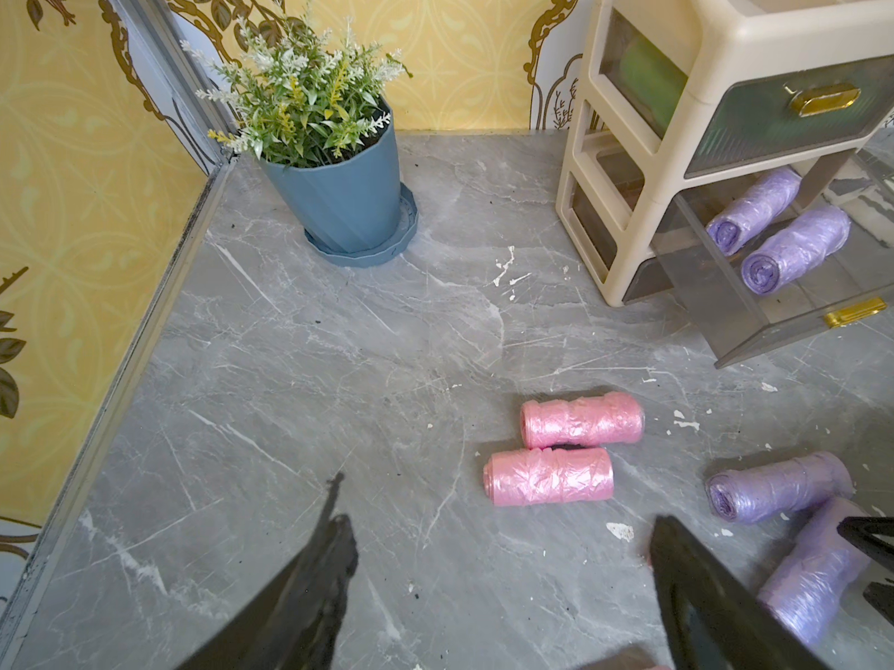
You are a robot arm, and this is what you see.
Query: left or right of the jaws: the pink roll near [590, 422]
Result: Horizontally, the pink roll near [590, 422] is offset from the gripper to the right.
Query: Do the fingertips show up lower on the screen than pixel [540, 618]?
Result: No.
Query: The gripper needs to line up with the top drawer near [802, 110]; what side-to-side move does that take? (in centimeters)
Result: To line the gripper up with the top drawer near [802, 110], it needs to move 20.2 cm to the right.
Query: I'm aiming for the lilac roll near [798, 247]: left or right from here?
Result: Measured against the claw, the lilac roll near [798, 247] lies right.
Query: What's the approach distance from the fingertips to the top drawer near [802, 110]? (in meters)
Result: The remaining forward travel before the fingers are even with the top drawer near [802, 110] is 0.220 m.
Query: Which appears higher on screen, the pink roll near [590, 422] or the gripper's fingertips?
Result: In the photo, the pink roll near [590, 422] appears higher than the gripper's fingertips.
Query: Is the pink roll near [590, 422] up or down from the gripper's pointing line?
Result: To aim directly at the pink roll near [590, 422], the end effector must shift, in its own frame, down.
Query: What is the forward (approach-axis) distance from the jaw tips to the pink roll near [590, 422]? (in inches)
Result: Measured along the approach axis, the fingertips are short of the pink roll near [590, 422] by 7.2 in.
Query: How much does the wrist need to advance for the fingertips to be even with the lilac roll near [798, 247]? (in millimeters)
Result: The forward offset of the lilac roll near [798, 247] from the gripper's fingertips along the approach axis is 233 mm.
